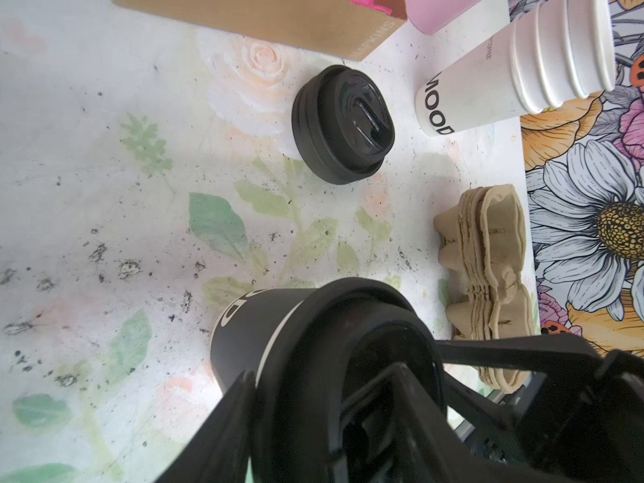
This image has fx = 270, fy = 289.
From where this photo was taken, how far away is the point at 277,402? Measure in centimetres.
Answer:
roughly 8.5 cm
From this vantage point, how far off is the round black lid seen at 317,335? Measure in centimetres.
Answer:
roughly 9.3 cm
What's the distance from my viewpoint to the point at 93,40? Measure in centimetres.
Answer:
roughly 14.9 cm
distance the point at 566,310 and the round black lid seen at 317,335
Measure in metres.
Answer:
roughly 0.731 m
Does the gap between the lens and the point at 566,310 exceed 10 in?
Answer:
yes
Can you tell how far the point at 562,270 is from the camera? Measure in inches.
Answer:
roughly 22.8 in
